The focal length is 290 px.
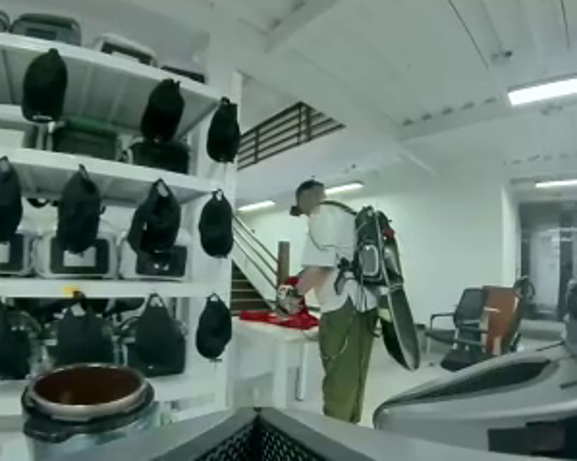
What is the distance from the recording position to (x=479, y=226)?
3.708 m

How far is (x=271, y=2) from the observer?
180.5cm

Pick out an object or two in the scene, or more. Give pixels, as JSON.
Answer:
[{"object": "pot", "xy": [87, 400]}]

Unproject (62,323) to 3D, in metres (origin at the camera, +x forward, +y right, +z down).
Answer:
(0.705, -0.684, 0.271)

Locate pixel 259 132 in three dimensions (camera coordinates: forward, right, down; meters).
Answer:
(5.380, -0.518, -1.853)

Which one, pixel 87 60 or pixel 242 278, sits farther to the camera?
pixel 242 278

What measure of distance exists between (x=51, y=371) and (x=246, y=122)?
17.012 ft

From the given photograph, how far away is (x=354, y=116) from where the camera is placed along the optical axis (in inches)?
119.04

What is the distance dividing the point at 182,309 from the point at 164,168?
819 mm

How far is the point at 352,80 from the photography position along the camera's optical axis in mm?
2703

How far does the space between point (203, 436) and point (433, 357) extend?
4022 millimetres

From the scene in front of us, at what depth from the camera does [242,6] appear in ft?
5.996

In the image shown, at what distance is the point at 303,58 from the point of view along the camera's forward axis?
2.440 m

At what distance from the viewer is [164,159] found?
3.886ft

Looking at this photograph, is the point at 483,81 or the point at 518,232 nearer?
the point at 483,81

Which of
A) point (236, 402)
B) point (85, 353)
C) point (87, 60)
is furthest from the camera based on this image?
point (236, 402)

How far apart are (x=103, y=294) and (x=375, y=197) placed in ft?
14.999

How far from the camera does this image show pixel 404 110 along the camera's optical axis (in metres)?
3.206
